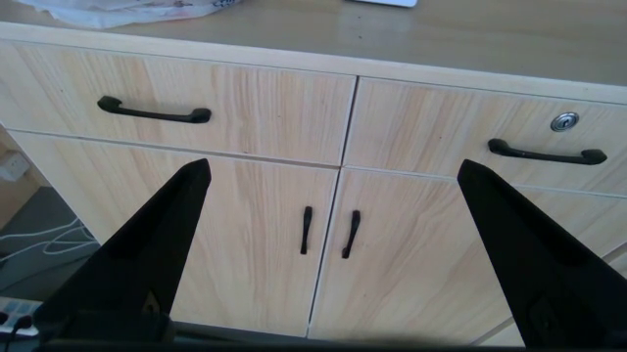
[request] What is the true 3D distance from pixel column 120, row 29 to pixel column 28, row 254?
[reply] 49.3 in
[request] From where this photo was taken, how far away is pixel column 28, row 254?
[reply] 45.4 in
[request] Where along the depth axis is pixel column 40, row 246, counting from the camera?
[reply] 46.1 in
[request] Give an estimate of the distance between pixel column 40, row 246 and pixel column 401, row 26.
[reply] 55.8 in
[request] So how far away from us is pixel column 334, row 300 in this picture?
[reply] 28.4 in
